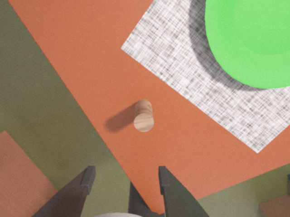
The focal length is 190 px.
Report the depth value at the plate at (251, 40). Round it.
approx. 0.30m
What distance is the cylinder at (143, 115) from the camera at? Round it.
approx. 0.27m
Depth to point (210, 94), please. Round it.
approx. 0.33m
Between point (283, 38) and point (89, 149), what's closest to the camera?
point (283, 38)
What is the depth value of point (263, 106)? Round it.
approx. 0.34m
